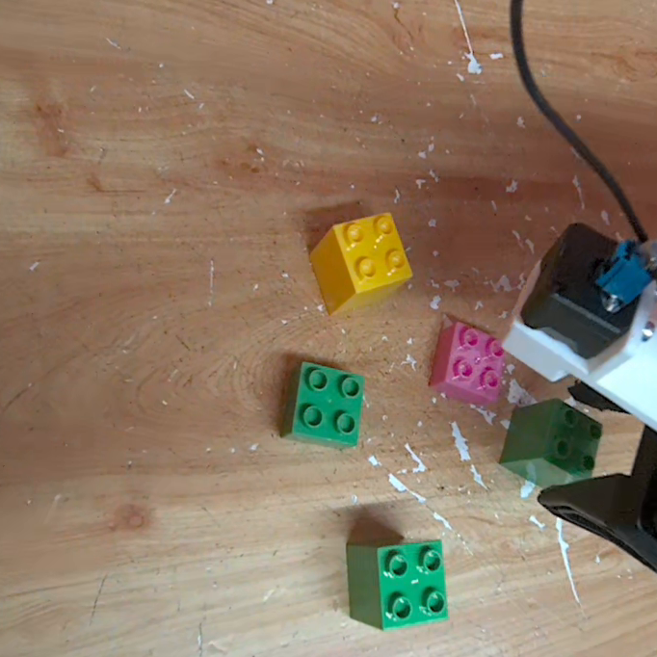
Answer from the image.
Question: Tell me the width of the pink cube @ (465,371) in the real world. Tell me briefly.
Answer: 0.036 metres wide.

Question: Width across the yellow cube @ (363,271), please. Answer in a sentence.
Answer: It measures about 0.045 metres.

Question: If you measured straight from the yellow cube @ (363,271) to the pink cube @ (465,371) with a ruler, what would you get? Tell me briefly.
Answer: roughly 0.075 metres

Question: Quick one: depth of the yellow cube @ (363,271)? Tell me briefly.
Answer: 0.295 metres, roughly.

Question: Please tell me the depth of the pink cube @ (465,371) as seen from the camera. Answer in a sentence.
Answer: The pink cube @ (465,371) sits about 0.329 metres away.

